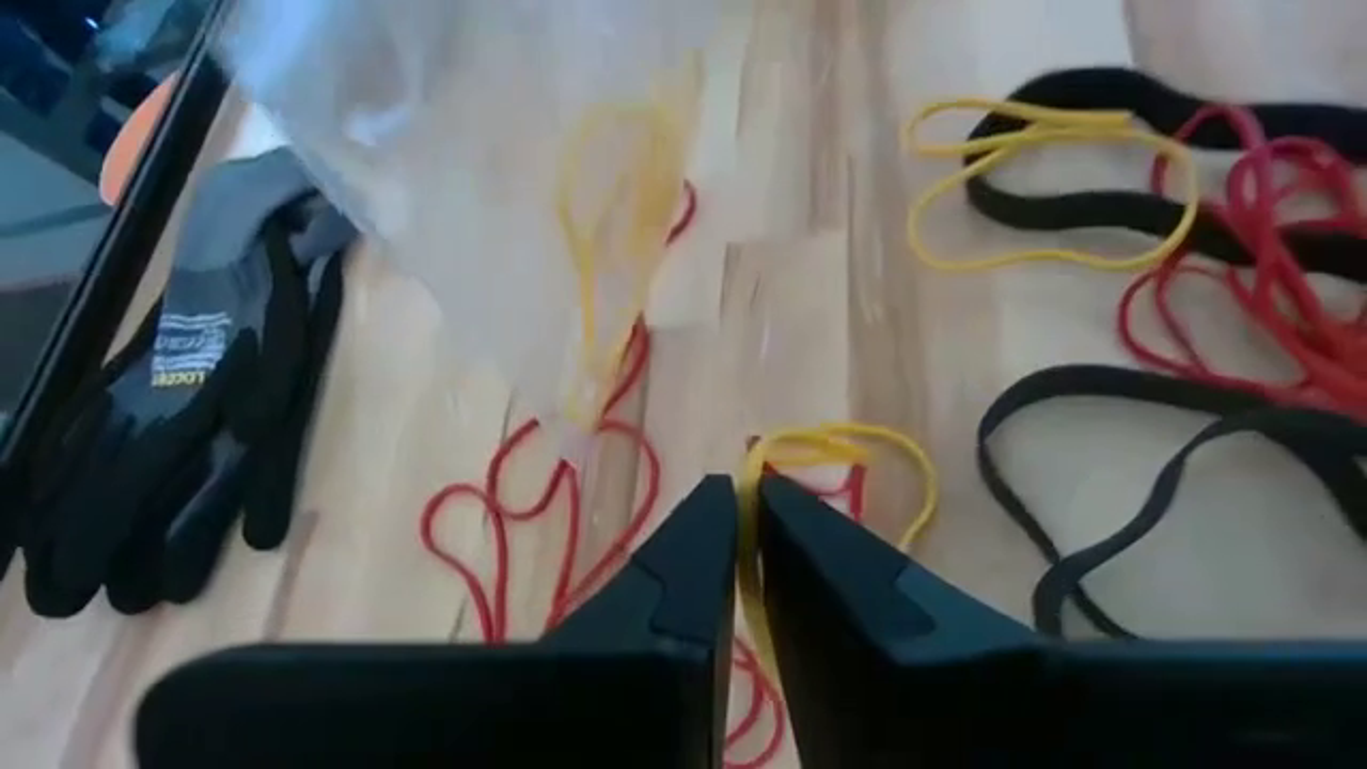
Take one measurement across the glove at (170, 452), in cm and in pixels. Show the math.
Real span ≈ 21.9 cm
Opposite edges: (133, 611), (239, 162)
Apparent span = √((239 - 133)² + (611 - 162)²) = 461 px
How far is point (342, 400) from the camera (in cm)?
29.4
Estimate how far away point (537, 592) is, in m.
0.23
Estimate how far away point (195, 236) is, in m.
0.34
